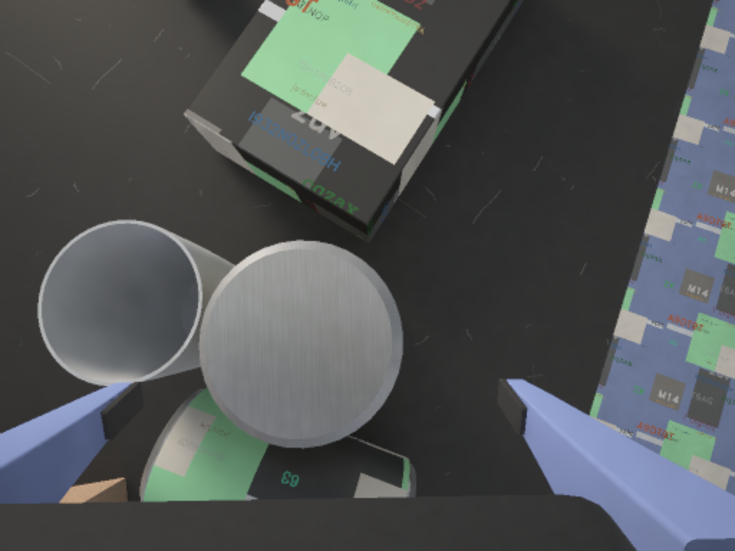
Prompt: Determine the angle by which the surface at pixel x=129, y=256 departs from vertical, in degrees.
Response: 1

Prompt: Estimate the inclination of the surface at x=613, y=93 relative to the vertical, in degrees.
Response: 90

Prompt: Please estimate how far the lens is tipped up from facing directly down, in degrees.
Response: 8

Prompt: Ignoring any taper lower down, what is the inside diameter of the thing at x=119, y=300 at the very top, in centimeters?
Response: 5.9

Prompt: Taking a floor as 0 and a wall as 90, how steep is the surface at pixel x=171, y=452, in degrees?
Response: 15

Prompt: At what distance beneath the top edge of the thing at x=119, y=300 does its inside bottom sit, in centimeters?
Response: 10.0

